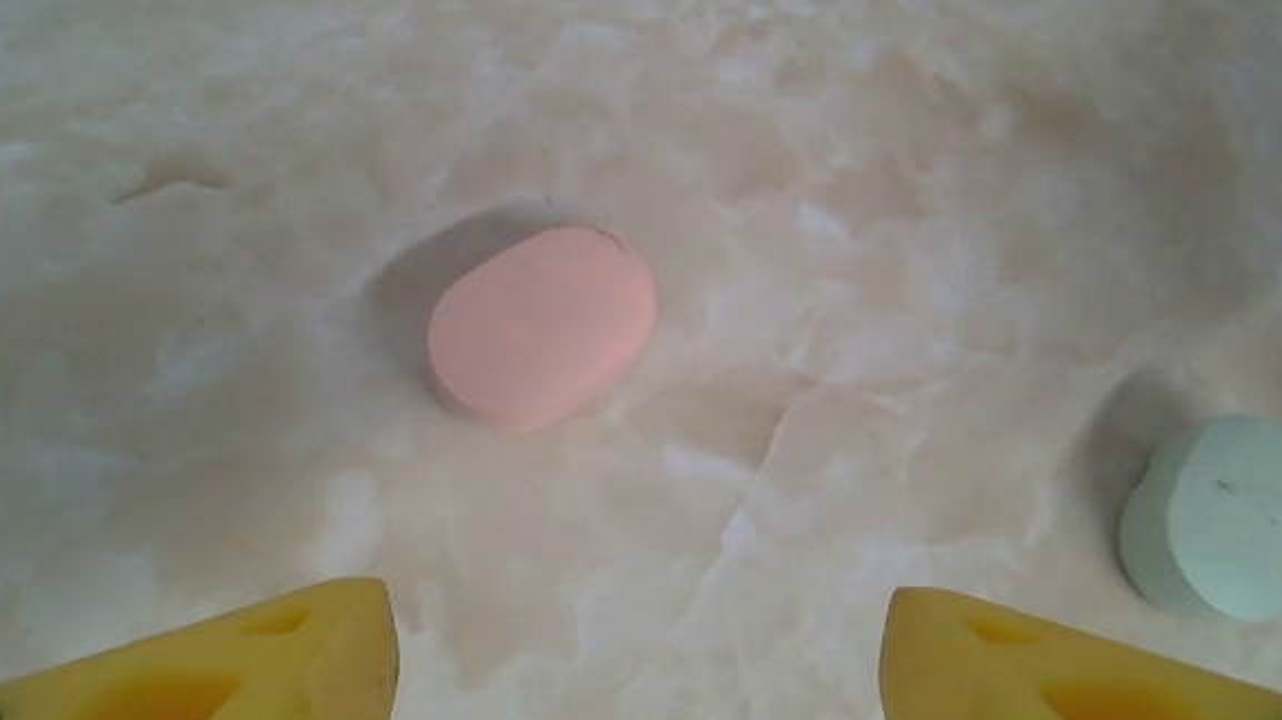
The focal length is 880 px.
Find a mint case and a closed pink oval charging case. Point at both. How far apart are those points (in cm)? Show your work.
Mint case: at (1225, 518), depth ~ 22.6 cm
Closed pink oval charging case: at (543, 327), depth ~ 21.2 cm
Gap across the image ~ 18.3 cm
Depth gap = 22.6 - 21.2 = 1.4 cm
Straight-line distance = sqrt(gap across the image**2 + depth gap**2) = sqrt(18.3**2 + 1.4**2) = 18.4 cm
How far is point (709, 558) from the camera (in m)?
0.223
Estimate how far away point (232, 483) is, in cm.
20.9
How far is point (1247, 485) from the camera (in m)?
0.229
